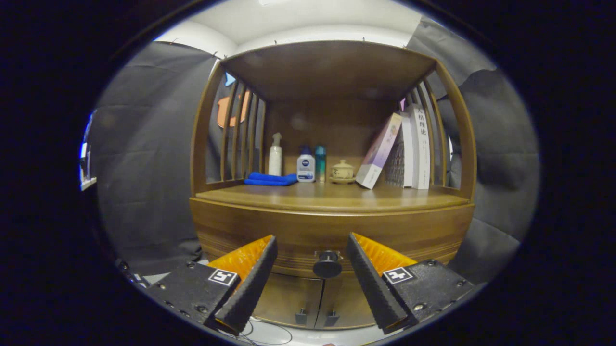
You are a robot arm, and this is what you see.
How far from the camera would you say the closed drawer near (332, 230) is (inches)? 7.7in
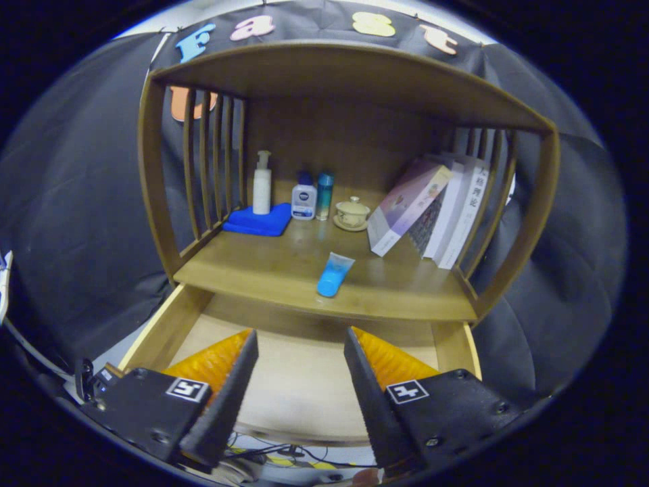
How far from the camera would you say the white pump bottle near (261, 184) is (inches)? 19.7in
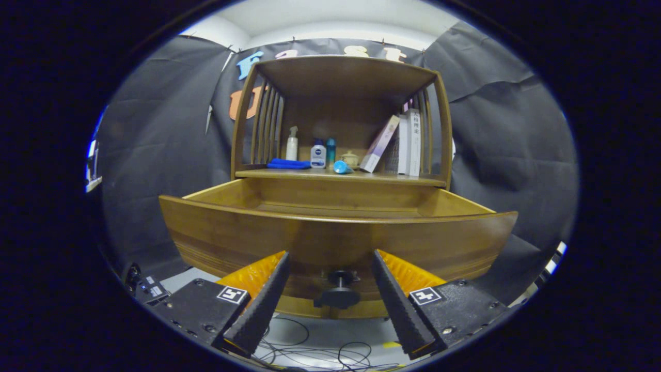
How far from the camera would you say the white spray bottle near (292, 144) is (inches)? 24.9in
